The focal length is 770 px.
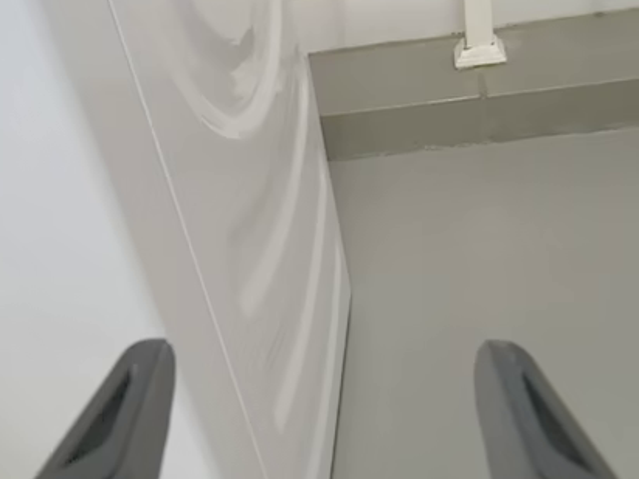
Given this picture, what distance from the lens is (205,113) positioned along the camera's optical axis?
0.415 metres

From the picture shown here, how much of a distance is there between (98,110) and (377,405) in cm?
53.1

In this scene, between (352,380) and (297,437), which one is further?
(352,380)

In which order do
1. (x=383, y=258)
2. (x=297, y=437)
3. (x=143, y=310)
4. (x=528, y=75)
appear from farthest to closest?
1. (x=528, y=75)
2. (x=383, y=258)
3. (x=297, y=437)
4. (x=143, y=310)

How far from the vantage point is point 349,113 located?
1.172 m

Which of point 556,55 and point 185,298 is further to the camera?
point 556,55

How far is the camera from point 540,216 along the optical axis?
3.255 feet

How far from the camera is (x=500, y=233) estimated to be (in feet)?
3.200

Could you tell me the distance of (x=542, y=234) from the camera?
954 millimetres

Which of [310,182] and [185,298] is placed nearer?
[185,298]

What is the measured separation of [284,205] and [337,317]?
0.242 meters

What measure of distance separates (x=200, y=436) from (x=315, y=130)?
1.457 feet

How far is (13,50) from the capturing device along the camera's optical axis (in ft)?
0.865

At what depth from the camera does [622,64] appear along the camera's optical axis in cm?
114.8

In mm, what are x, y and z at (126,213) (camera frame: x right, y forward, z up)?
(-78, 306, 10)

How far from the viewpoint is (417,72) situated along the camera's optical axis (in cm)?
125.7

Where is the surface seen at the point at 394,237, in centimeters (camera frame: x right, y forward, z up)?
(9.7, 100.5, 0.0)

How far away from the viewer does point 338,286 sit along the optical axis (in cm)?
81.4

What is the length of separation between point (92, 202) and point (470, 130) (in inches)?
36.90

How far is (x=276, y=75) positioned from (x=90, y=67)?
0.330m

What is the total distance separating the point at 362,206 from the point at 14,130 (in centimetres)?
82.9

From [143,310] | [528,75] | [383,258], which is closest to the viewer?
[143,310]

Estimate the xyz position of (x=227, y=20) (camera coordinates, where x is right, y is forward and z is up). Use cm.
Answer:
(-5.8, 48.2, 13.4)
